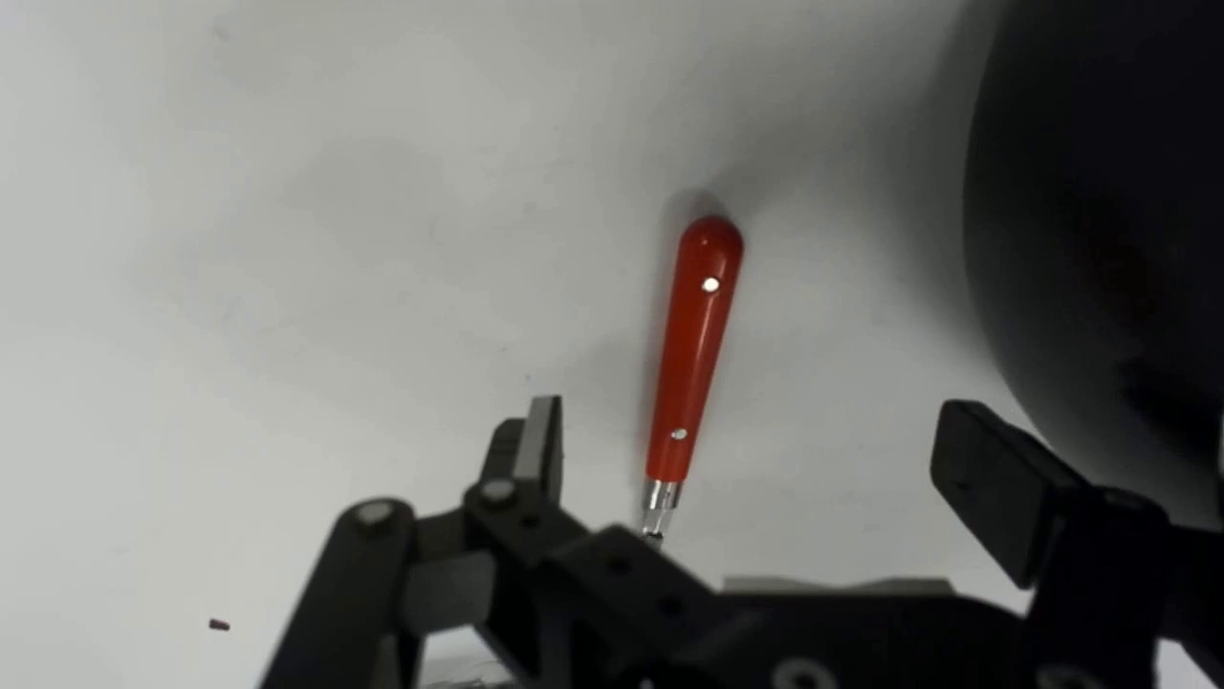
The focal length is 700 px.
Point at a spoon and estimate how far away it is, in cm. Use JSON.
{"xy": [693, 358], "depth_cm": 20.6}
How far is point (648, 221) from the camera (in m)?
0.193
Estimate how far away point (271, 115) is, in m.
0.172
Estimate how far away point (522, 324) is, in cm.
20.5
